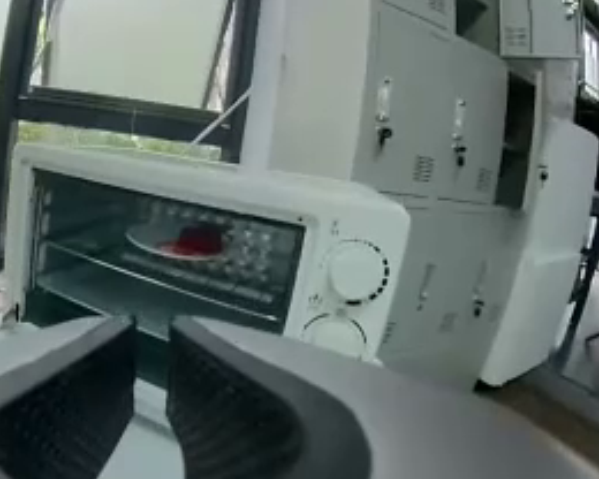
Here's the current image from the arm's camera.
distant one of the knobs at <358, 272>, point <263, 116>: Point <263, 116>.
